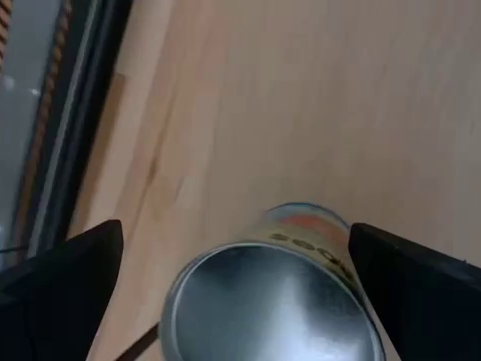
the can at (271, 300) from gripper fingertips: 0.023 meters.
